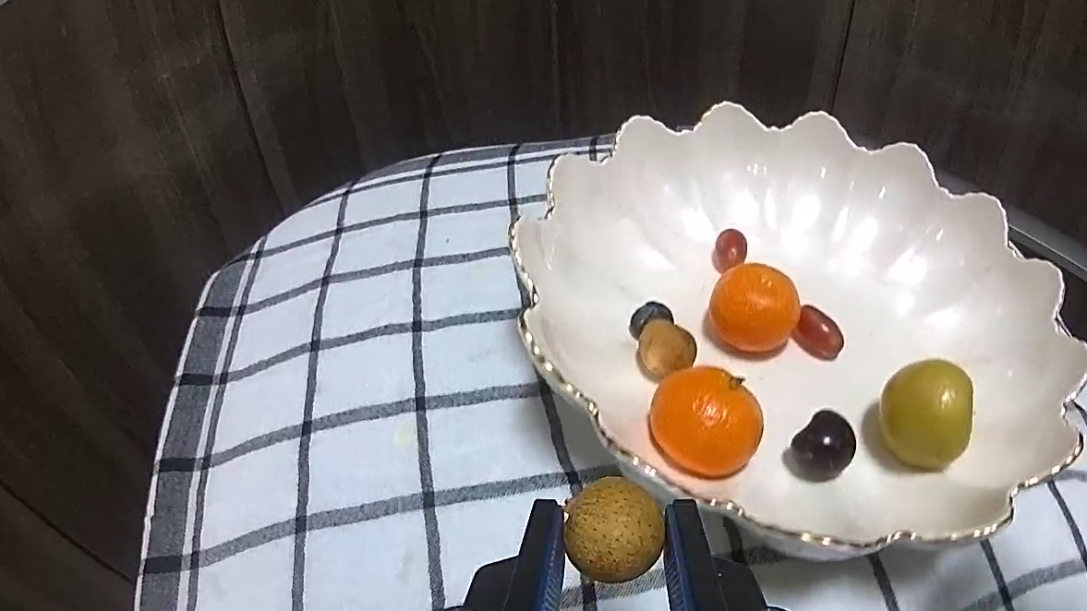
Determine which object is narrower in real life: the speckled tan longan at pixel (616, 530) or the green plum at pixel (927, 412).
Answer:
The speckled tan longan
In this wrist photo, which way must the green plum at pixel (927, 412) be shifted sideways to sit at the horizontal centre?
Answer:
Left
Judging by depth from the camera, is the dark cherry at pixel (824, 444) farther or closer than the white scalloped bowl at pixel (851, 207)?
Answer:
Closer
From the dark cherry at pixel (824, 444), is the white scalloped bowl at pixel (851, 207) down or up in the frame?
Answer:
Up
